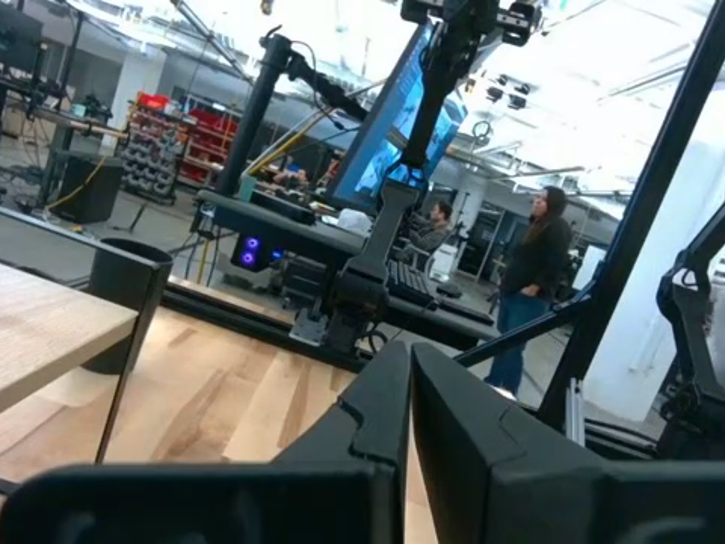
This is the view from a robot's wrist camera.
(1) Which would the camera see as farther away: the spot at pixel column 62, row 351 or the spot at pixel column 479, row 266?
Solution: spot at pixel column 479, row 266
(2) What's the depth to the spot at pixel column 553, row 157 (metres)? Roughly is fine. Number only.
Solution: 4.2
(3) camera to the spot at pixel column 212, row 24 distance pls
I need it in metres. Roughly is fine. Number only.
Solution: 4.0
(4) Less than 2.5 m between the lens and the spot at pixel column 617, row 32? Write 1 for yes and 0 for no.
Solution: 0
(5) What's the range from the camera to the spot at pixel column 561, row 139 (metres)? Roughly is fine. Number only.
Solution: 4.1
